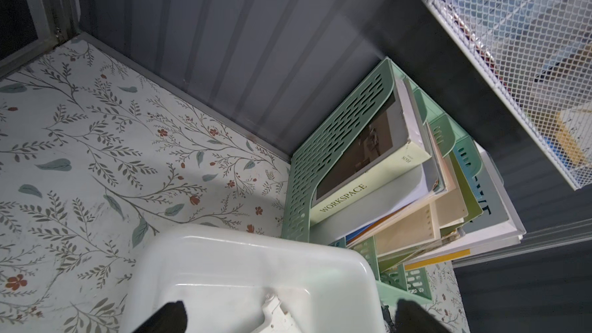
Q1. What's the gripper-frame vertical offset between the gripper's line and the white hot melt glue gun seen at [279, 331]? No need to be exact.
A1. Down: 24 centimeters

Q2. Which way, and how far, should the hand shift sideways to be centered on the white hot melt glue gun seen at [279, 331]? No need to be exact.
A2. Left: 1 centimeter

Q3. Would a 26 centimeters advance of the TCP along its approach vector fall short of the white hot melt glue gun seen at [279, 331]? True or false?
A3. False

